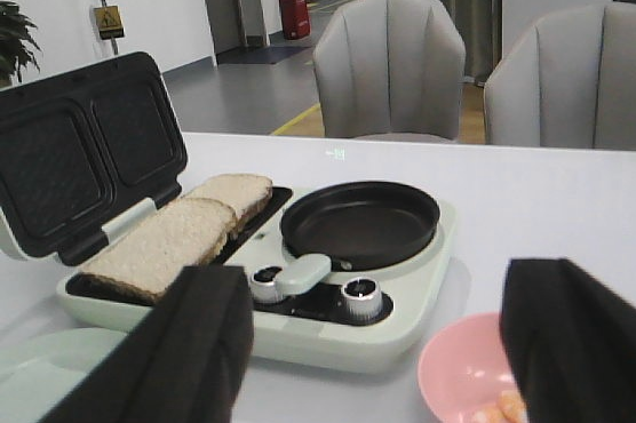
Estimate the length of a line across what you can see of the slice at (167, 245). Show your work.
Real size ≈ 13.1 cm
Edges: (113, 287), (223, 204)
Apparent size = √((223 − 113)² + (287 − 204)²) = 138 px
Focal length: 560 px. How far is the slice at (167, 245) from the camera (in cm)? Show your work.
Distance = focal length × real size ÷ apparent size = 560 × 13.1 ÷ 138 = 53.2 cm
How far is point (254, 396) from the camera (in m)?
0.46
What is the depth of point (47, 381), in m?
0.49
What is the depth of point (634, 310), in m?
0.08
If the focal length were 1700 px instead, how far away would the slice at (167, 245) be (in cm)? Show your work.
Distance = focal length × real size ÷ apparent size = 1700 × 13.1 ÷ 138 = 161.4 cm
